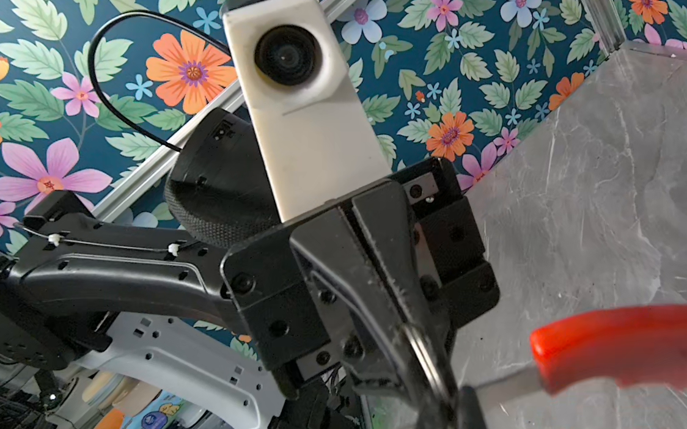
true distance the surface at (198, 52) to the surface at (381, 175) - 58.3 centimeters
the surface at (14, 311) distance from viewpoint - 37.6 centimeters
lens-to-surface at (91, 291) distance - 34.7 centimeters
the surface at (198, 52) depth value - 67.6 centimeters
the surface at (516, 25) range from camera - 69.9 centimeters
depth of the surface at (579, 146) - 59.9 centimeters
